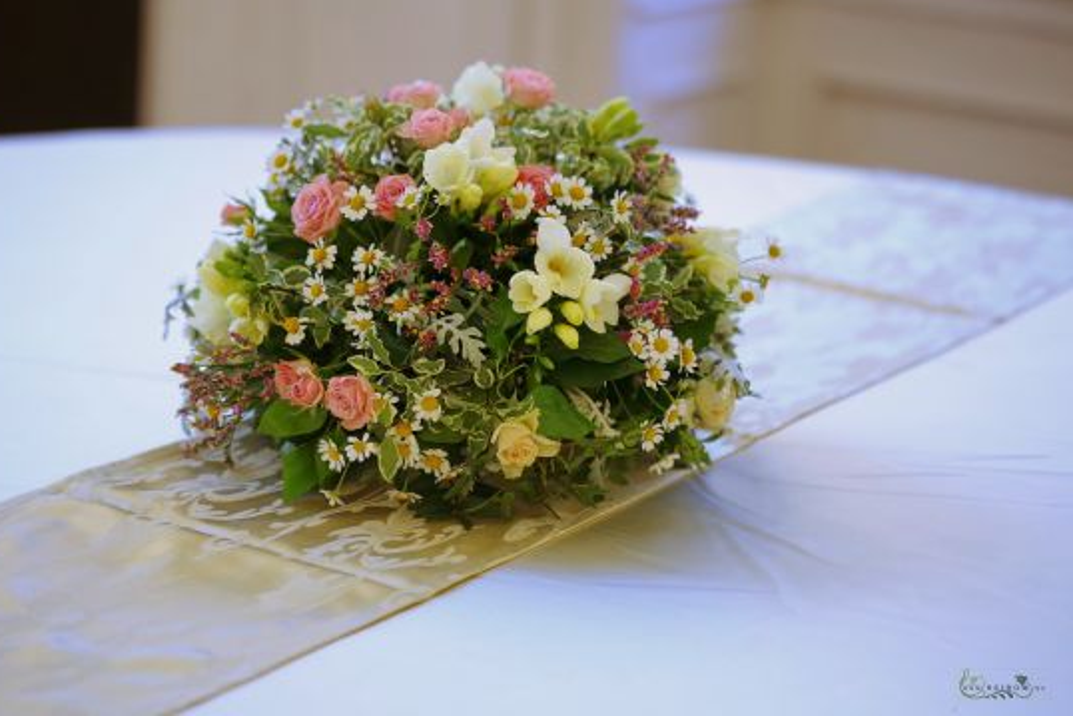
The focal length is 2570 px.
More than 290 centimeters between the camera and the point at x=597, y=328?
nope
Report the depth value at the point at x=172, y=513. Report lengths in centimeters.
131.7 centimeters
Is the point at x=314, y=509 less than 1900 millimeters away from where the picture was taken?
yep
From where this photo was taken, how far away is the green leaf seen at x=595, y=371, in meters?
1.282 meters
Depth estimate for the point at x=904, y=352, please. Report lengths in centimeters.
166.6 centimeters
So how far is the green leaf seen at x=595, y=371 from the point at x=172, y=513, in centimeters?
23.0 centimeters
